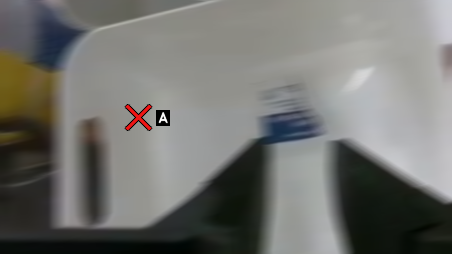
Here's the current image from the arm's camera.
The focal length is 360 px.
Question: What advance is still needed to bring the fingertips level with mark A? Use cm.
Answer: 12.2 cm

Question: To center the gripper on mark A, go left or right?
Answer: Left

